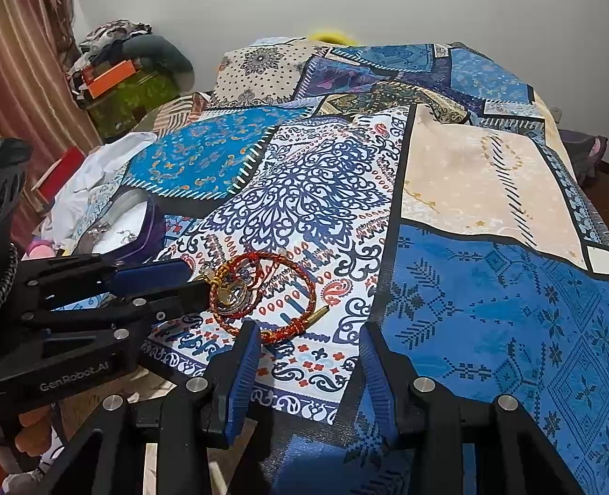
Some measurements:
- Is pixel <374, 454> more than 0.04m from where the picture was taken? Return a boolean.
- True
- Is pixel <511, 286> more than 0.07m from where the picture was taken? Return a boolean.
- True
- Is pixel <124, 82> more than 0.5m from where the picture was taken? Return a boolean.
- True
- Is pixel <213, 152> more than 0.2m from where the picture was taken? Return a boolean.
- True
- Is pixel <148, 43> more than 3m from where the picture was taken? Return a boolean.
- False
